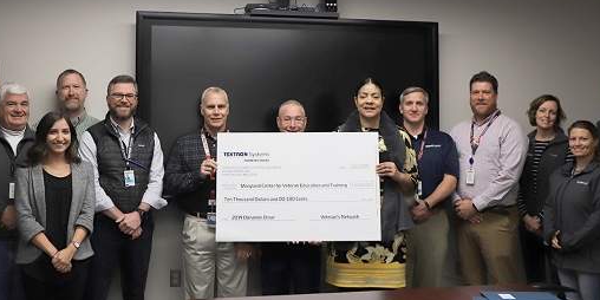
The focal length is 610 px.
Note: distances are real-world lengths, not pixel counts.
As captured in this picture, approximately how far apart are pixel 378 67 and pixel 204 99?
1285 mm

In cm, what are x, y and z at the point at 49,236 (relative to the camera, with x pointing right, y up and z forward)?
(-126, -44, 306)

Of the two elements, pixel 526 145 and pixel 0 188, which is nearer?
pixel 0 188

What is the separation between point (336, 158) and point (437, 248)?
3.28ft

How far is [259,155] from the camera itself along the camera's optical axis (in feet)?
10.8

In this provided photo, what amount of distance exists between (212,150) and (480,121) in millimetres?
1715

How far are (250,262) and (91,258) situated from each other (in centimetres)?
108

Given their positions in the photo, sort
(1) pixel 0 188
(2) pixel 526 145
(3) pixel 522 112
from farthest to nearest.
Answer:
(3) pixel 522 112 → (2) pixel 526 145 → (1) pixel 0 188

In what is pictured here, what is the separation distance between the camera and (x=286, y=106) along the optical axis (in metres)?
3.81

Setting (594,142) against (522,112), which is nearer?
(594,142)

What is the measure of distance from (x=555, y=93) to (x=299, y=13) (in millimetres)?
2139

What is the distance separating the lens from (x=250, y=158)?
10.8 ft

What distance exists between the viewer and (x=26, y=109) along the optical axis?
3324mm

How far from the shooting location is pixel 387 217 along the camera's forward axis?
10.7 ft

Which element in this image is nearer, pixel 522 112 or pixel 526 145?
pixel 526 145

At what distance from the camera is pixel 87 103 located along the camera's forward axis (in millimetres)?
3945

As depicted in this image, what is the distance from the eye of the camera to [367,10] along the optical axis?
435 centimetres

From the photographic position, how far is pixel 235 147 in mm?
3290

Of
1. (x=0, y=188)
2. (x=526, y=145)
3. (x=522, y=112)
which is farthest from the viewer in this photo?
(x=522, y=112)

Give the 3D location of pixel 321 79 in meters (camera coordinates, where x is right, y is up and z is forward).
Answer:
(0.15, 0.48, 4.16)

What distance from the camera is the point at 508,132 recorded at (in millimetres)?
3755

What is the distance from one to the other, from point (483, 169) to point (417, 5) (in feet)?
4.54

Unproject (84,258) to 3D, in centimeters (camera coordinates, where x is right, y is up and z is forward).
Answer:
(-111, -56, 315)
